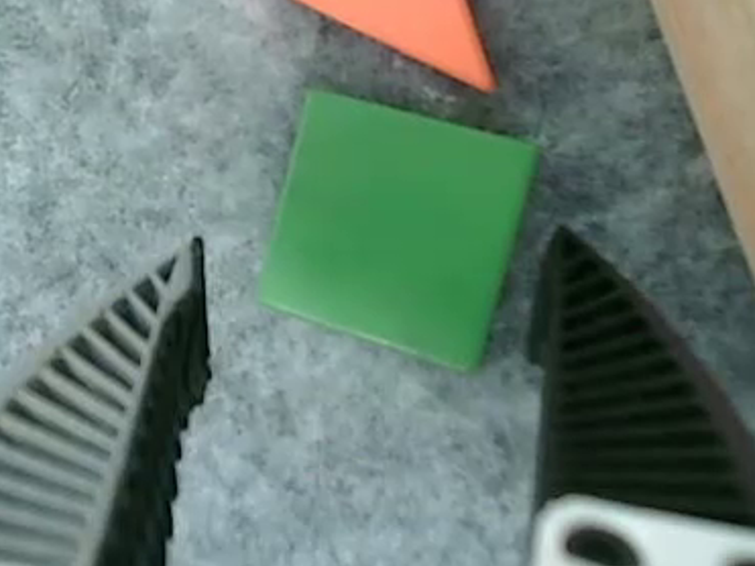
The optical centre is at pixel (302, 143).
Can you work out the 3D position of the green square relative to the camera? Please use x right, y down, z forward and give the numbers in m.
(0.015, 0.009, 0.138)
